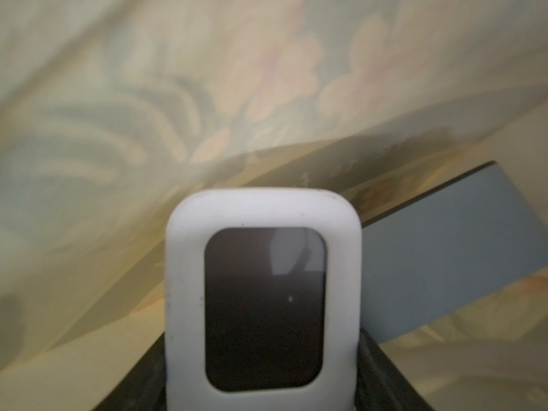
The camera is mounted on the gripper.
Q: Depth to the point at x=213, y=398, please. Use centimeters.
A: about 7.0 centimetres
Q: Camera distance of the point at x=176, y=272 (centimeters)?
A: about 7.0 centimetres
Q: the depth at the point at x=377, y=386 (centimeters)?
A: about 7.0 centimetres
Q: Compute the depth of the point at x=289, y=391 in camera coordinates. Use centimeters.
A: about 7.3 centimetres
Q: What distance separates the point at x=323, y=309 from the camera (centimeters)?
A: about 7.5 centimetres
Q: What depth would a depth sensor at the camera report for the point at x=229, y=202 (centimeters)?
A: about 7.2 centimetres
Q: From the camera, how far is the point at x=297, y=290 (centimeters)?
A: about 7.4 centimetres
